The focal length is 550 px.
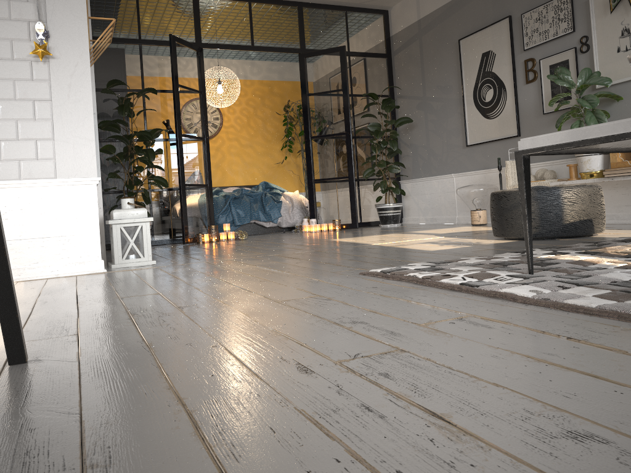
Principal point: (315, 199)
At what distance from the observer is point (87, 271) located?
3.37 meters

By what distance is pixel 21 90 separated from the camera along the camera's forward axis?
3.26 m

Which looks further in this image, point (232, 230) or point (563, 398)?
point (232, 230)

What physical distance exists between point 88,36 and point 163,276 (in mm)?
1677

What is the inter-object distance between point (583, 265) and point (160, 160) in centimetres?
512

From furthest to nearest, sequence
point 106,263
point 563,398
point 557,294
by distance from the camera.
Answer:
1. point 106,263
2. point 557,294
3. point 563,398

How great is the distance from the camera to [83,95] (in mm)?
3395

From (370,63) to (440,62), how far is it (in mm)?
1162

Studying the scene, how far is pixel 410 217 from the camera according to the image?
24.4 ft

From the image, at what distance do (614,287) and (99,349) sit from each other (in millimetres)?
1429

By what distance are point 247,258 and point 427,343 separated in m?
2.60

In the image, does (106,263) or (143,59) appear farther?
(143,59)

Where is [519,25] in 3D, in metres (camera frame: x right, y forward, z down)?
(2.04, 5.46, -1.74)

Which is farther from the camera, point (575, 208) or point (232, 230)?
point (232, 230)

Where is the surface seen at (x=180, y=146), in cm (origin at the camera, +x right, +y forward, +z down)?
(-148, 596, -57)

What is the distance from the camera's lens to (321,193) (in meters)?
7.00

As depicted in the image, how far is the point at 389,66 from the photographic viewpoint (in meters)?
7.60

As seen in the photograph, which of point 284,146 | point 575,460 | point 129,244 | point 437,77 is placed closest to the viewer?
point 575,460

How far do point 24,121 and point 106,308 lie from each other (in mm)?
1836

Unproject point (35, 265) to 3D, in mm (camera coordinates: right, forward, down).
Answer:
(-1680, 3271, 399)

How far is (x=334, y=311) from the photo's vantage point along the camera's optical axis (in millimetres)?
1623

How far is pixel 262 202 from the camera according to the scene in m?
7.32

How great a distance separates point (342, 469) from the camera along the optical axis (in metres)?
0.65
